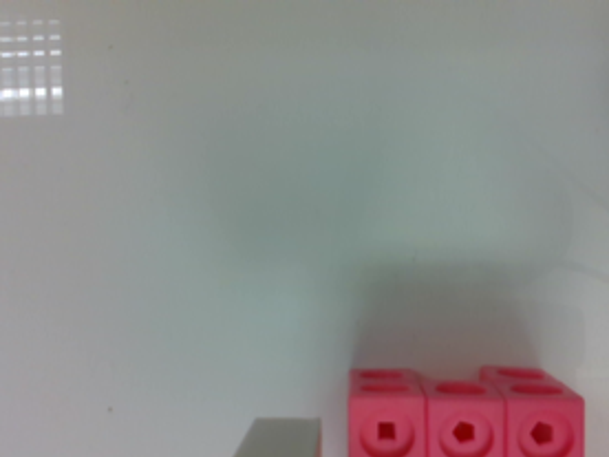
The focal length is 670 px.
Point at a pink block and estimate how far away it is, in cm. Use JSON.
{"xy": [464, 411], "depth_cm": 17.1}
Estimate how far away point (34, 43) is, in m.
0.206
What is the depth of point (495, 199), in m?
0.208
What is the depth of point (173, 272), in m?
0.207
